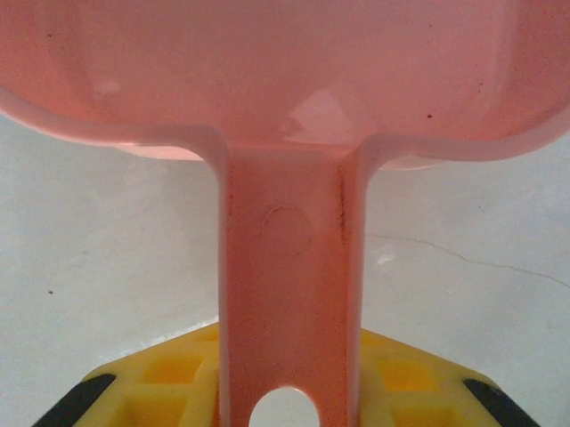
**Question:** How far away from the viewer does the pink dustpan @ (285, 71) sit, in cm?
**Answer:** Approx. 10.9 centimetres.

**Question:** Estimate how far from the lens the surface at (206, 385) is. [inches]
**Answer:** Approx. 2.4 inches.

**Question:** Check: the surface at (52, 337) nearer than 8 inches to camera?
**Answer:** Yes.

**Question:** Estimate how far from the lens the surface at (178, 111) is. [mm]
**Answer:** Approx. 109 millimetres.

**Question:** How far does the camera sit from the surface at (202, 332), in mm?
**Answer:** Approx. 79 millimetres.

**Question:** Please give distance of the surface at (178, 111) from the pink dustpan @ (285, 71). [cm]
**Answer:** Approx. 3.6 centimetres.

